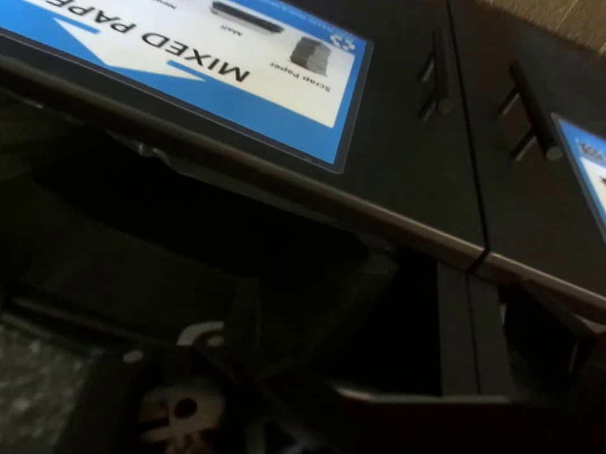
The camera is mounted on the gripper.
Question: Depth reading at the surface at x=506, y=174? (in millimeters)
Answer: 334

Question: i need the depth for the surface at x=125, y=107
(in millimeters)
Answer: 246

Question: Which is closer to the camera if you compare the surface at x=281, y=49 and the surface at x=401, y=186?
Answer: surface at x=401, y=186

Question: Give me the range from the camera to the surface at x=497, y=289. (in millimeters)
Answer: 276

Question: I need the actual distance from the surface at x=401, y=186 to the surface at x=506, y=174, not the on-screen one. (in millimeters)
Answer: 103

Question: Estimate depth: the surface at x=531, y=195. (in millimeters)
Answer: 325

